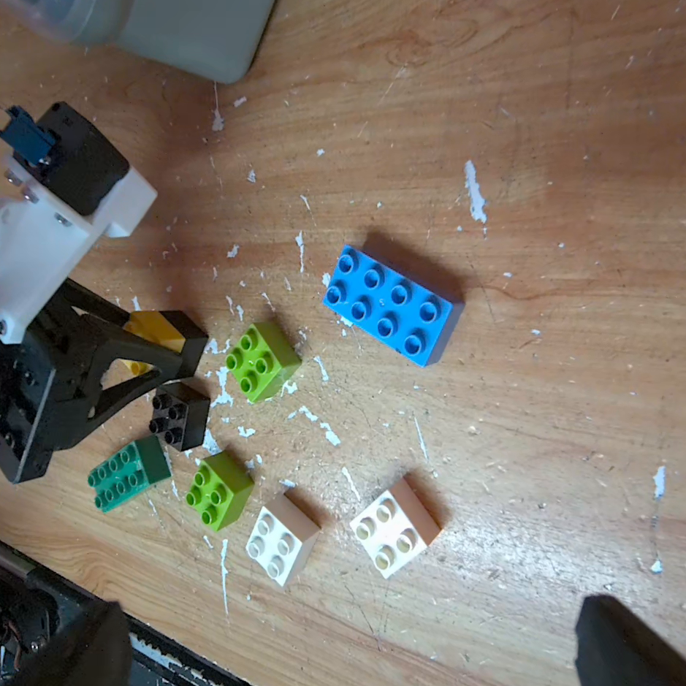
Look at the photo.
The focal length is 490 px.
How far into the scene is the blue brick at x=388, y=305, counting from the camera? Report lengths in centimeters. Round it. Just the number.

24

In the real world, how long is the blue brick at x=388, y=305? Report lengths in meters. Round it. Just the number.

0.07

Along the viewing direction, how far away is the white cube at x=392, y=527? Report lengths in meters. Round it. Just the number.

0.24

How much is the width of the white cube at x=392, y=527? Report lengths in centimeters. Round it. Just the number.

4

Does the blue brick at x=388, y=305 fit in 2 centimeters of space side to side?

No

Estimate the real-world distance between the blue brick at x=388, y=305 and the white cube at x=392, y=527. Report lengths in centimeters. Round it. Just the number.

10

